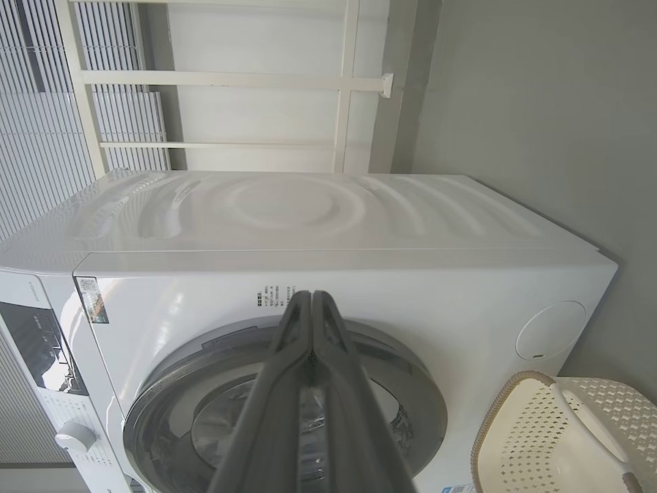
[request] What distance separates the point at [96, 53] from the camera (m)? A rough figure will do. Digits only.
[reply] 0.93
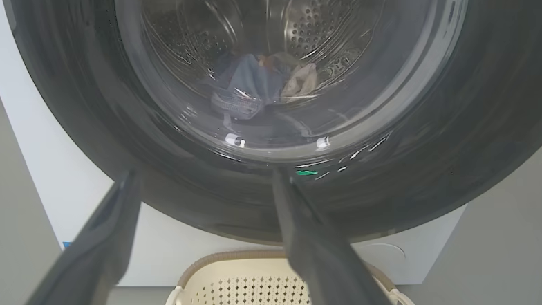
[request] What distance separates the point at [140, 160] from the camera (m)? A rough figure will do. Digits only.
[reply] 0.36
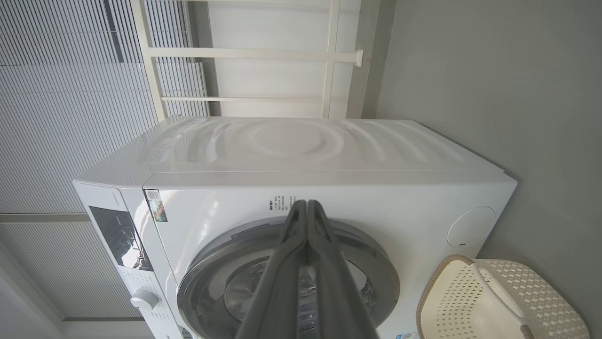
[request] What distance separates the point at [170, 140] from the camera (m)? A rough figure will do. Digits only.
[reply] 0.52
